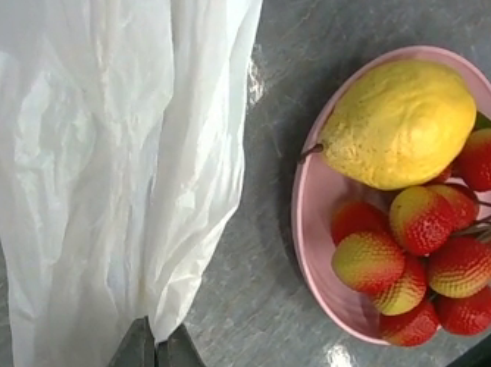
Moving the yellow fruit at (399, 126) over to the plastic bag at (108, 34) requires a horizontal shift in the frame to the left.
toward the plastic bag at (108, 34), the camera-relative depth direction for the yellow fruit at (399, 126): closer
